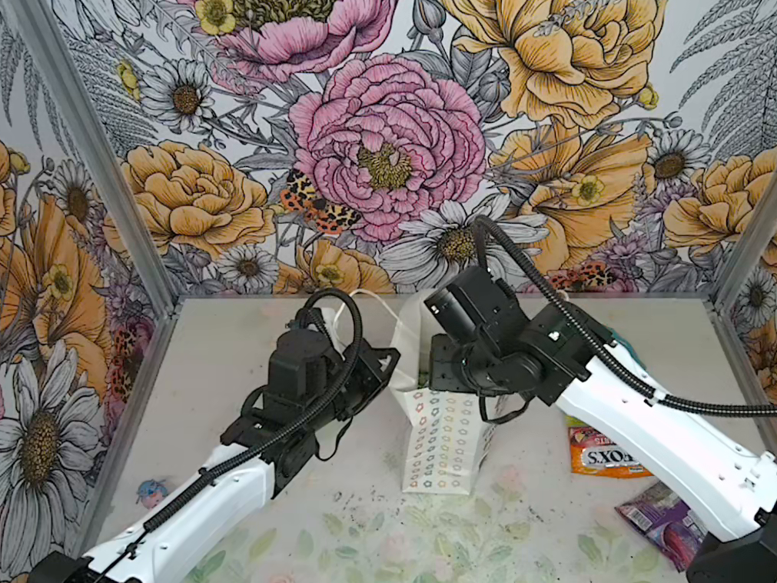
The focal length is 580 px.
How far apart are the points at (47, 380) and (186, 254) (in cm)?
40.4
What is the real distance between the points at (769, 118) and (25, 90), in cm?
115.7
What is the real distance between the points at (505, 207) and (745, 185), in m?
0.44
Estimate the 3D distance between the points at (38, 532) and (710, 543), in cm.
89.4
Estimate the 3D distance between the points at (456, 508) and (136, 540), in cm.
56.0
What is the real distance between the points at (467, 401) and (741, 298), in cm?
77.3
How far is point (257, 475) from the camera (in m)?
0.57
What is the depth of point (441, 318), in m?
0.57
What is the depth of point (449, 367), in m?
0.67
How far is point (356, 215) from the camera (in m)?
1.12
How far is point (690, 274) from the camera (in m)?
1.24
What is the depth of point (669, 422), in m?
0.48
